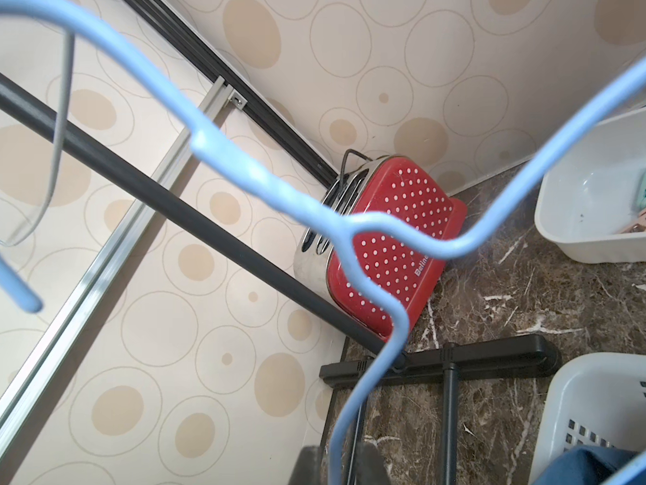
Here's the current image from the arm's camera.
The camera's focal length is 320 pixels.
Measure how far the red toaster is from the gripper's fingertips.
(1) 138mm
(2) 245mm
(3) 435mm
3
